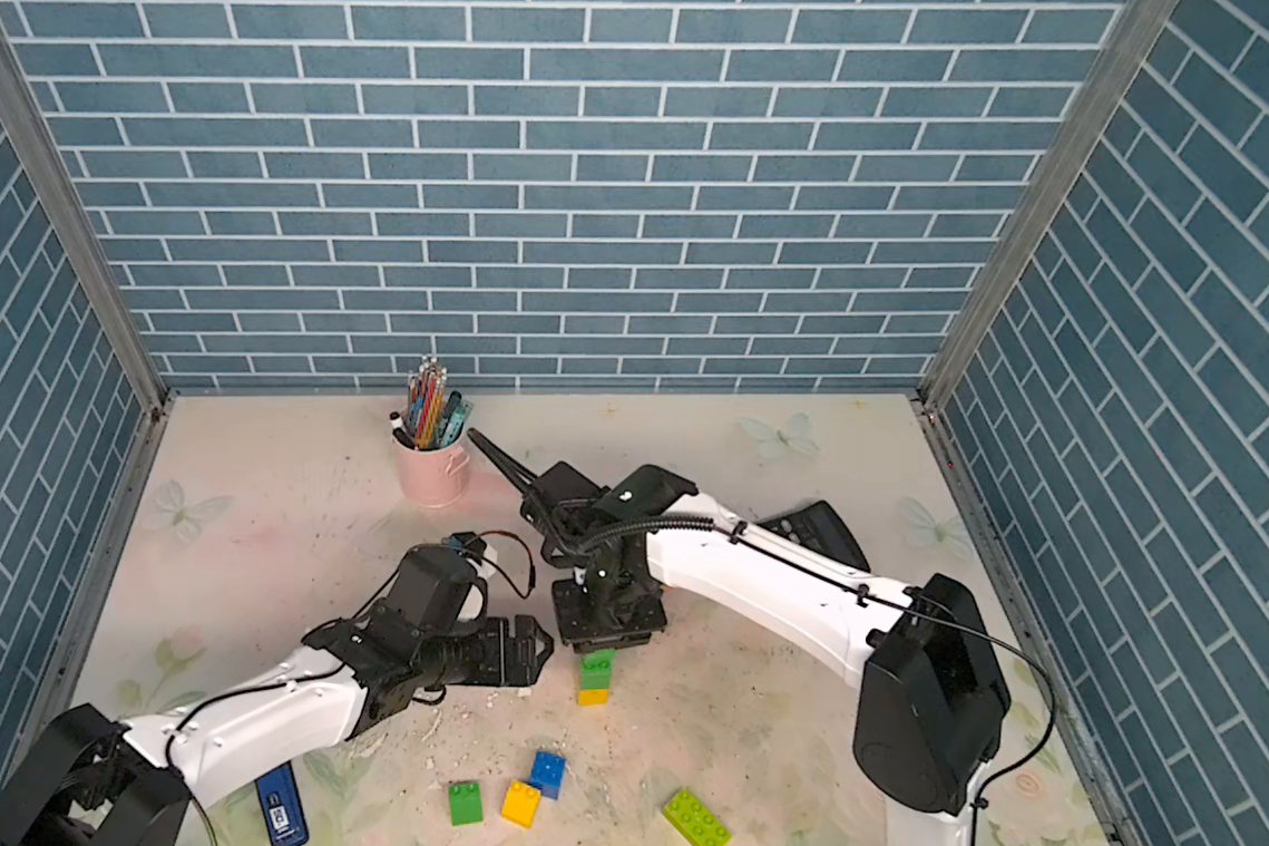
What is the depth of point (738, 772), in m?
0.88
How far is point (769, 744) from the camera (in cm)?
90.1
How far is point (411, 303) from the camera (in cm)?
114.5
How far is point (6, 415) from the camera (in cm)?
91.5
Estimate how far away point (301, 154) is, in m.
0.98
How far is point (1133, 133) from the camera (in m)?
0.88
